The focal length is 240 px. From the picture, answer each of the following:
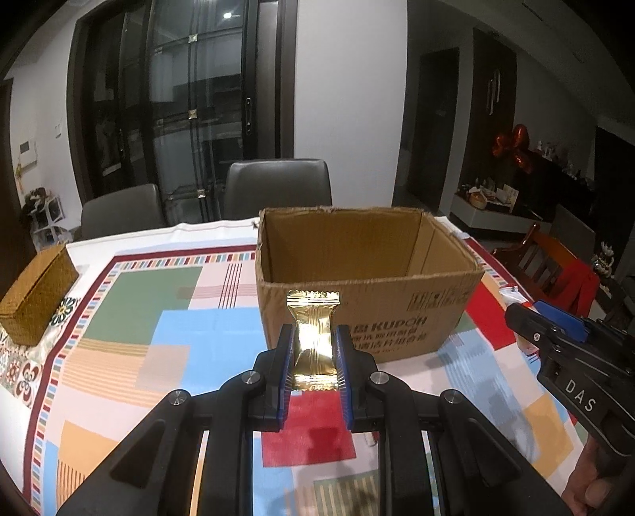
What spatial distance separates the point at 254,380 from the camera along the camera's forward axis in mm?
71

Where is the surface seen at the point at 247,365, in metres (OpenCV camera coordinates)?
(-0.086, 0.122, 0.286)

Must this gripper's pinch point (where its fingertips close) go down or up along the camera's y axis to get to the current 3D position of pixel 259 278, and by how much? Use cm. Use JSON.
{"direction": "up", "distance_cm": 2.8}

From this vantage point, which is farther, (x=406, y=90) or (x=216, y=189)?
(x=406, y=90)

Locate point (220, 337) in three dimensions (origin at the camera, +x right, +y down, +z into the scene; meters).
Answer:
(-0.134, 0.096, 0.319)

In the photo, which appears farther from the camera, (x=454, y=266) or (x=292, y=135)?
(x=292, y=135)

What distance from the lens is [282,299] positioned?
0.636 feet

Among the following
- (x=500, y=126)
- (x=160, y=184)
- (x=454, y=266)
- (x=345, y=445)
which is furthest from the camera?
(x=500, y=126)

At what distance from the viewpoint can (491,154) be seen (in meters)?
1.851

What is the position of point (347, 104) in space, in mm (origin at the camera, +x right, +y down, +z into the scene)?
(168, -848, 1043)

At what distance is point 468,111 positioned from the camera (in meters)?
1.680

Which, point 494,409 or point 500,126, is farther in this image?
point 500,126

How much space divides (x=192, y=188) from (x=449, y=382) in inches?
62.16

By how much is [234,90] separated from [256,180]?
732 millimetres

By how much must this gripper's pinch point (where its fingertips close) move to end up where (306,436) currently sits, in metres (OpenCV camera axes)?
(-0.008, 0.142, 0.084)

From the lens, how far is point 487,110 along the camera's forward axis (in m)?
1.554

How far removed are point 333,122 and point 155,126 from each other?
1.061 meters

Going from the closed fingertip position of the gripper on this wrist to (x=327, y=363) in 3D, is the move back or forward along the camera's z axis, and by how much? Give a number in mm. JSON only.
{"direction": "back", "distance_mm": 25}

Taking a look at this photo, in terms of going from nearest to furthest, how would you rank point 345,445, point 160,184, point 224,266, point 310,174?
point 345,445 < point 224,266 < point 310,174 < point 160,184

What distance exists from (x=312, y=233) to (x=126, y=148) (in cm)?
164.2

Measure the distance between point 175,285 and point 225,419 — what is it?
1.390 ft

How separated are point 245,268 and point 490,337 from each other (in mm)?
458

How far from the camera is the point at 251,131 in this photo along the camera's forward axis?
3.799ft

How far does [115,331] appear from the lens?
0.984ft

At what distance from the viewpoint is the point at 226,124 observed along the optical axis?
113.3cm

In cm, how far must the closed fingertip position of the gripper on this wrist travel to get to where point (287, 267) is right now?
22.7

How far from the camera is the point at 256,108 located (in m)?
1.093
